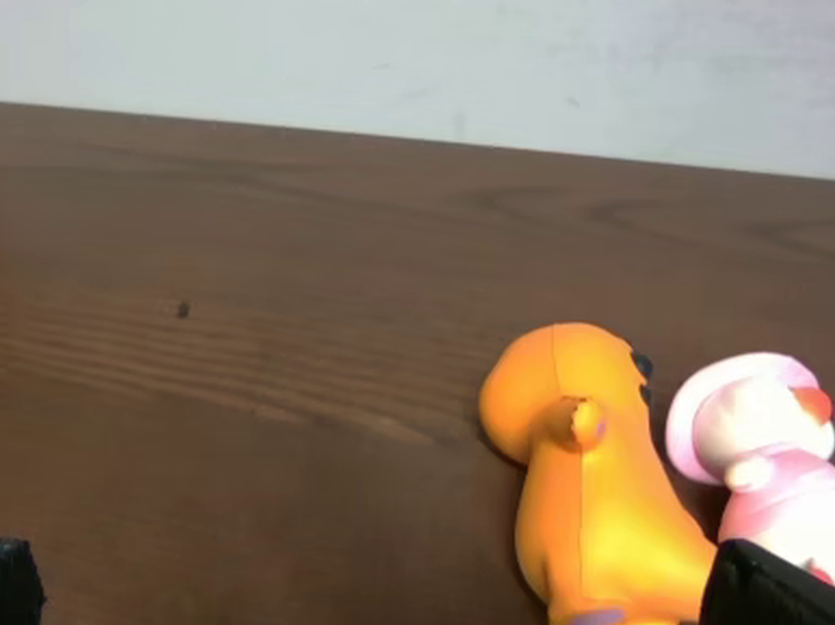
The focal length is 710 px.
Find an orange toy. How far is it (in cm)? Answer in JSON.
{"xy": [617, 552], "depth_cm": 22.3}
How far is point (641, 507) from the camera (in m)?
0.23
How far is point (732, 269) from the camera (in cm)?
45.0
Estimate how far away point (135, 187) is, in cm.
53.2
